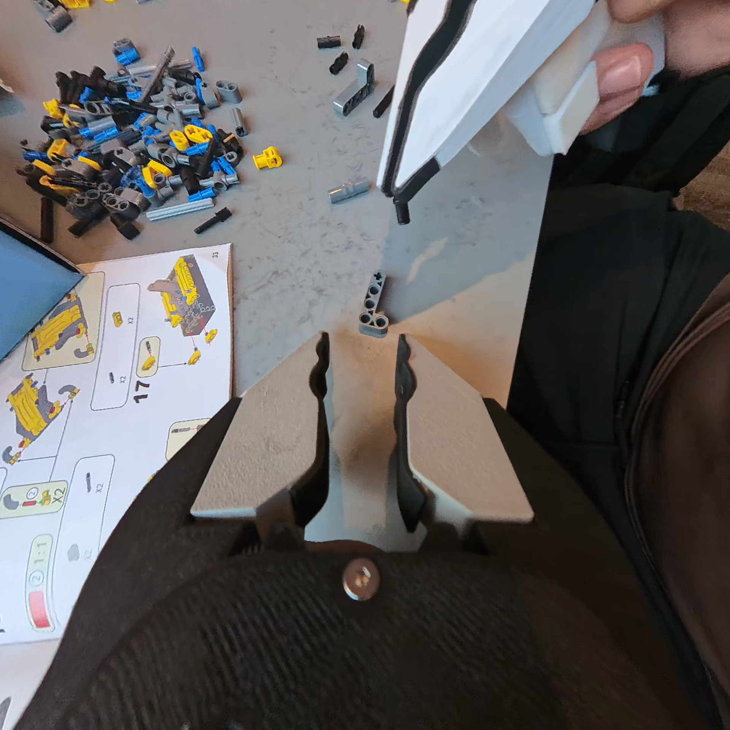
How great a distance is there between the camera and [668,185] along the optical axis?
0.65 meters

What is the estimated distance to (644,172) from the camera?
608mm

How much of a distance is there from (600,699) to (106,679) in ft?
0.21

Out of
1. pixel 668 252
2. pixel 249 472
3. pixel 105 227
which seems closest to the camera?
pixel 249 472

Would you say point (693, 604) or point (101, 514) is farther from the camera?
point (693, 604)

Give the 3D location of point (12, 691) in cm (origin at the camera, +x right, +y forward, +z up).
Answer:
(-12.9, 11.2, -11.9)

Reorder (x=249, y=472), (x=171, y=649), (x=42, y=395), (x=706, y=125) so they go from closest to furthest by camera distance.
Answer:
(x=171, y=649), (x=249, y=472), (x=42, y=395), (x=706, y=125)

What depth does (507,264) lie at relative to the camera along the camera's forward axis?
0.17m

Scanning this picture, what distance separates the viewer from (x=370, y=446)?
0.14 meters

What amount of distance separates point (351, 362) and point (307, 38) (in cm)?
24.0

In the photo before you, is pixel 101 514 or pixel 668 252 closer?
pixel 101 514

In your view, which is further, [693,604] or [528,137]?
[693,604]

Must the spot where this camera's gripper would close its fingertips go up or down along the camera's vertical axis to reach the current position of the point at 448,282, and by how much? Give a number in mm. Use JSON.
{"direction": "up", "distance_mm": 29}

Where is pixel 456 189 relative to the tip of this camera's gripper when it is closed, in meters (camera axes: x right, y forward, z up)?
(0.054, 0.026, 0.087)

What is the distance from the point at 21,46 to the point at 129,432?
32.0 centimetres

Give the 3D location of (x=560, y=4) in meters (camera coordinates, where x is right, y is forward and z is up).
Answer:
(0.048, 0.075, 0.089)

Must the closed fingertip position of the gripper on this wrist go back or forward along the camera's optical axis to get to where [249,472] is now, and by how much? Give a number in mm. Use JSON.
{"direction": "back", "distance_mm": 81}

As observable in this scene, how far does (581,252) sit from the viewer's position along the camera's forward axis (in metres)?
0.26

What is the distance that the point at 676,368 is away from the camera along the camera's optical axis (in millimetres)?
216

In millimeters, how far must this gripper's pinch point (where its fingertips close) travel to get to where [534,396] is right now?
185

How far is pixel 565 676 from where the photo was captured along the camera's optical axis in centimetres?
4.0

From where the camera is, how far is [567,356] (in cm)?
25.2

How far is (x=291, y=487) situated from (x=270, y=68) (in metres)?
0.28

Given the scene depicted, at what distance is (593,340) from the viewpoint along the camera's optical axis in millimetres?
248

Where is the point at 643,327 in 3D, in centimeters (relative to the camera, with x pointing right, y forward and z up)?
(22.1, 24.2, 2.9)

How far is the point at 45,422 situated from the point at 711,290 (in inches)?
17.23

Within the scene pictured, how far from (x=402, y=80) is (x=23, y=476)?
8.92 inches
